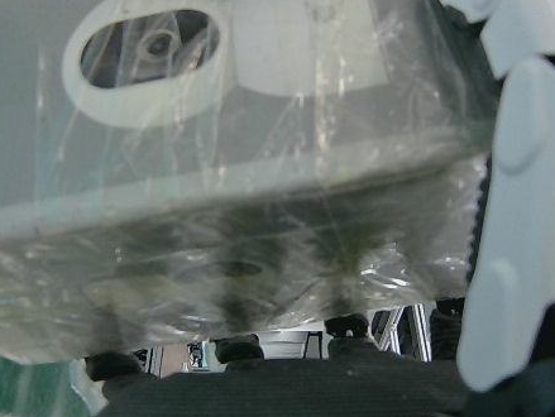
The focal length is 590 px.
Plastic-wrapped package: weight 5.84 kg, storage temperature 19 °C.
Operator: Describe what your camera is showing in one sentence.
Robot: A pale grey box wrapped in clear, shiny plastic, with a picture of a white device printed on it, fills most of the view, with a white gripper part on the right and dark gripper parts along the bottom.
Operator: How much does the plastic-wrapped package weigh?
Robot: The plastic-wrapped package weighs 5.84 kg.
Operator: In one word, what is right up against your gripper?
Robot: Box
Operator: Now determine: point (54, 249) or point (421, 370), which is farther from the camera? Return JSON.
Robot: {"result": "point (54, 249)"}
Operator: What's the distance between the box near (201, 113) and point (124, 273) in cm? Return JSON.
Robot: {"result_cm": 4.9}
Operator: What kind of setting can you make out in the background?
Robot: It looks like a cluttered indoor space, with metal poles or legs visible in the background.
Operator: Am I right that point (532, 23) is closer to the camera than point (124, 273), or not? Return JSON.
Robot: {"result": true}
Operator: i need the depth for the box near (201, 113)
Measure in cm. Return JSON.
Robot: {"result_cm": 13.4}
